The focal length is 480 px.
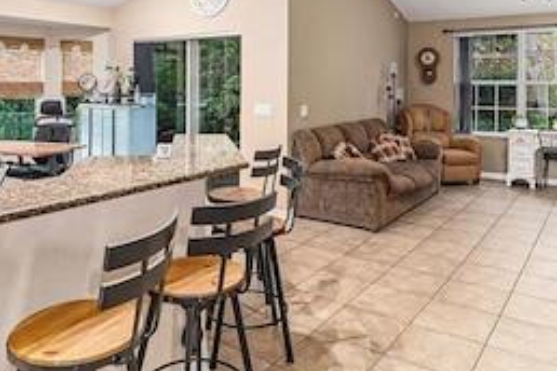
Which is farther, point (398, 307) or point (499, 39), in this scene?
point (499, 39)

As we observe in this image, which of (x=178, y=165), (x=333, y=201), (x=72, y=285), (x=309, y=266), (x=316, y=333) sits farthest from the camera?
(x=333, y=201)

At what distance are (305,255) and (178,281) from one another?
2257mm

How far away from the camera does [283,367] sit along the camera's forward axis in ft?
8.90

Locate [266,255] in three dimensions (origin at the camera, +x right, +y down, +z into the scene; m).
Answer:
(-0.08, 0.36, 2.95)

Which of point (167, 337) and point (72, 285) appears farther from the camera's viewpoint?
point (167, 337)

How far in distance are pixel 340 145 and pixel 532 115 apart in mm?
3613

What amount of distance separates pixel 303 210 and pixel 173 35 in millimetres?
2556

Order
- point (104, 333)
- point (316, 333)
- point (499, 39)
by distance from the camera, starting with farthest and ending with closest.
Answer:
point (499, 39) > point (316, 333) > point (104, 333)

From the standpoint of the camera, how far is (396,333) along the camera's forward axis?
3.08m

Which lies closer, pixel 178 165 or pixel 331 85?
pixel 178 165

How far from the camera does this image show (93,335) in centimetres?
162

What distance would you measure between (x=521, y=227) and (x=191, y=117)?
381cm

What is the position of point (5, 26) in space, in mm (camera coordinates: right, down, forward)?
(-3483, -2040, 5687)

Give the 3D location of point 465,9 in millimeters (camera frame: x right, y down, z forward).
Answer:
(2769, -2684, 6934)

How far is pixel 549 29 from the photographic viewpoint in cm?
669

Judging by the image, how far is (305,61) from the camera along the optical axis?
16.5 feet

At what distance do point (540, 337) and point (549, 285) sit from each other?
2.79 feet

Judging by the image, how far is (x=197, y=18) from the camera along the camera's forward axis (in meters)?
5.27

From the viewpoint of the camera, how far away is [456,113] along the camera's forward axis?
7638 mm

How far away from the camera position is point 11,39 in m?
5.87

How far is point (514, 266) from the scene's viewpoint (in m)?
4.16

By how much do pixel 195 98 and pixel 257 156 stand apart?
2809 millimetres
